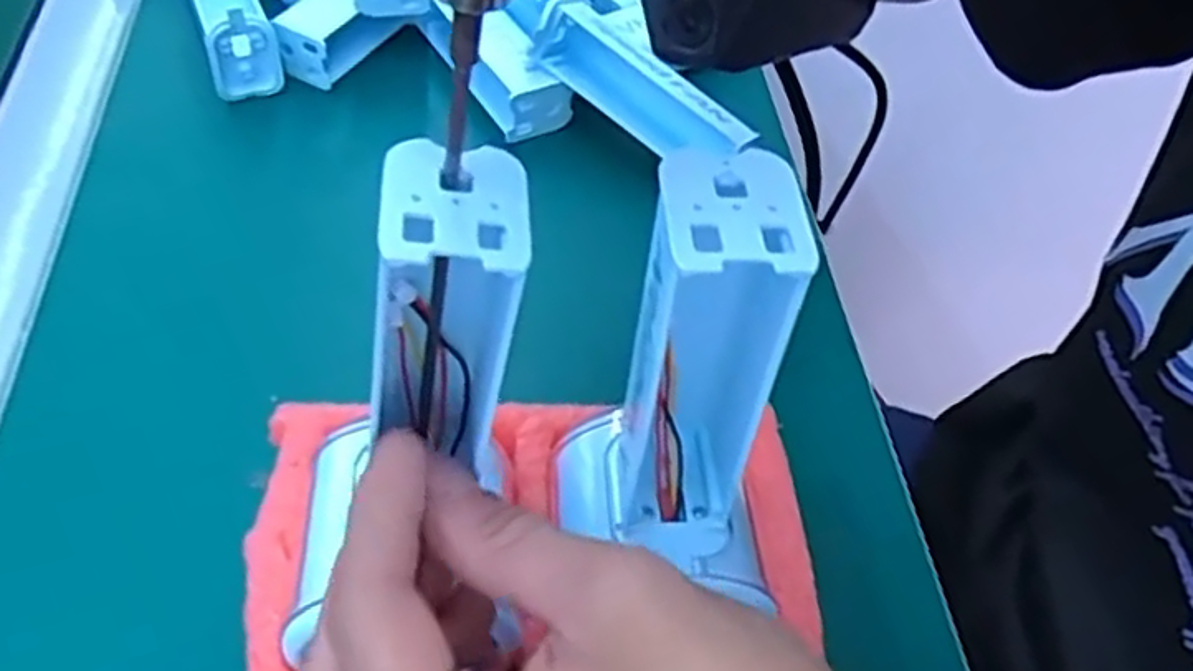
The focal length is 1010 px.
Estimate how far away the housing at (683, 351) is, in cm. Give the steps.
Endpoints: (759, 148), (701, 585)
Real size ≈ 9.7 cm
Size in pixels = √((759 − 701)² + (585 − 148)²) = 441 px
Distance from the camera = focal length × real size ÷ size in pixels = 1010 × 9.7 ÷ 441 = 22.2 cm
